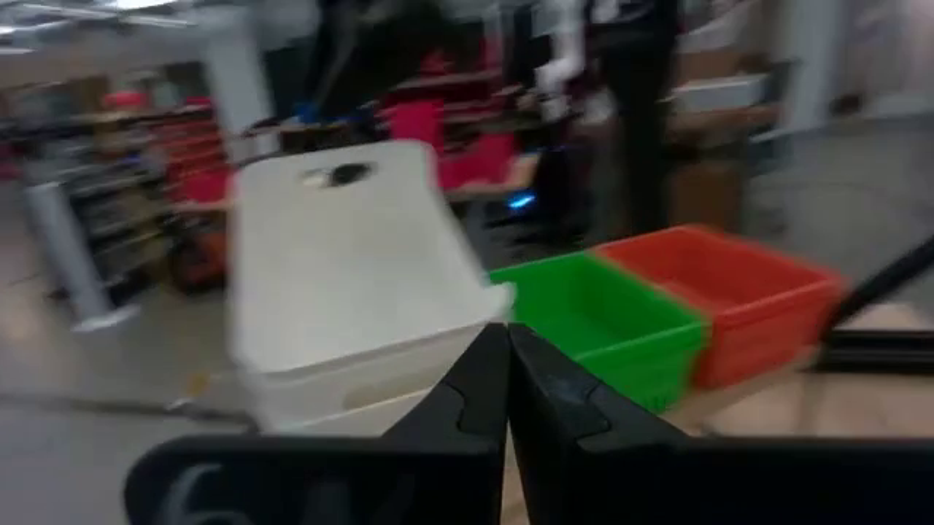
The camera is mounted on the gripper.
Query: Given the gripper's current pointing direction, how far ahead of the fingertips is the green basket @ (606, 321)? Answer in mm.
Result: 253
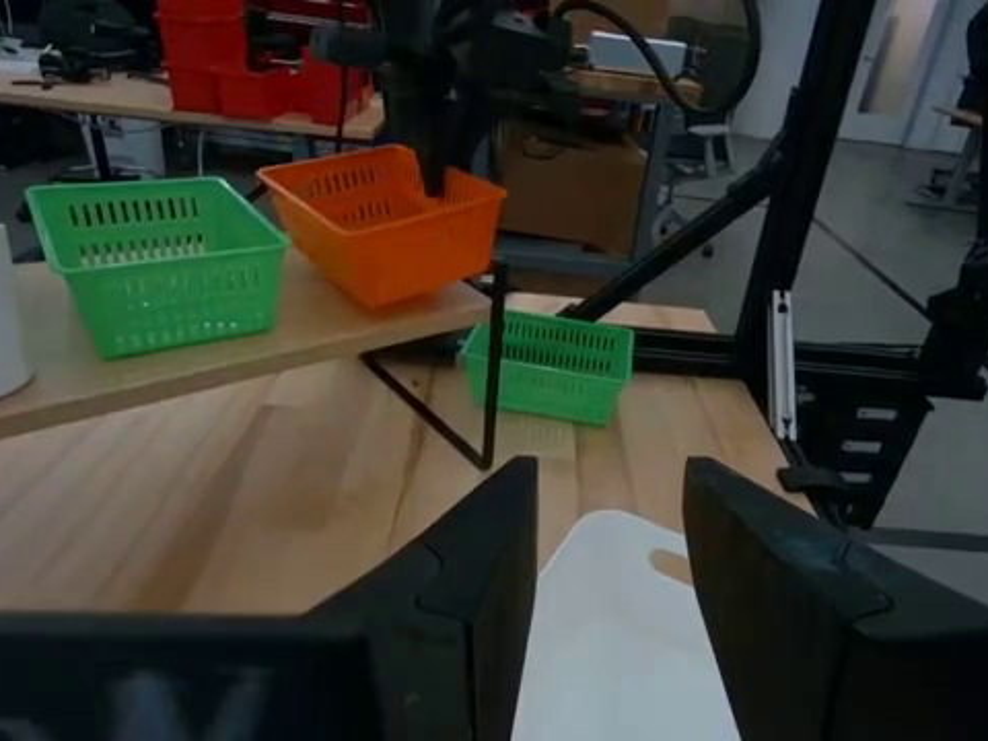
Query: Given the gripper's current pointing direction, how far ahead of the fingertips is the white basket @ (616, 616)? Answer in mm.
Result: 251
